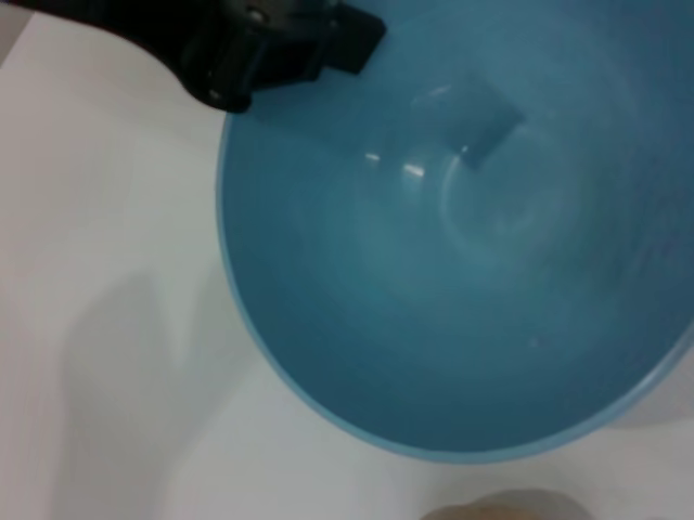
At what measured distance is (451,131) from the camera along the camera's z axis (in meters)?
0.25

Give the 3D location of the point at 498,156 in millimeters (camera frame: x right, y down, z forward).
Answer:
(55, -40, 252)

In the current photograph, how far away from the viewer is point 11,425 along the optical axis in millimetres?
392

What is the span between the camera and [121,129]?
0.45 metres

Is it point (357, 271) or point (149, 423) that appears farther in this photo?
point (149, 423)

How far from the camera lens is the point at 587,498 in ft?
0.73

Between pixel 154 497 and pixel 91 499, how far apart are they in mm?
44

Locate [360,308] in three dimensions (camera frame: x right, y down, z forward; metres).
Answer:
(0.002, 0.016, 0.228)

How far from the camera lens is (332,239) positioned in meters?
0.24

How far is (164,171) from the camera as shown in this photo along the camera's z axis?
0.41 m

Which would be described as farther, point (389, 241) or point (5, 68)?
point (5, 68)

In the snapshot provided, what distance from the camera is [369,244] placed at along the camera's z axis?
245 mm

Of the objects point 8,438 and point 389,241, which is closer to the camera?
point 389,241

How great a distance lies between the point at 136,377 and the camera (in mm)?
353

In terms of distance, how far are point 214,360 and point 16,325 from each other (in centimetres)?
17.6

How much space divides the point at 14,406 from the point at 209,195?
0.573 ft

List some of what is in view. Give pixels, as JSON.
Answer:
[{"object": "black clamp", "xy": [271, 42]}]

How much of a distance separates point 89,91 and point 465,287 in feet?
1.19
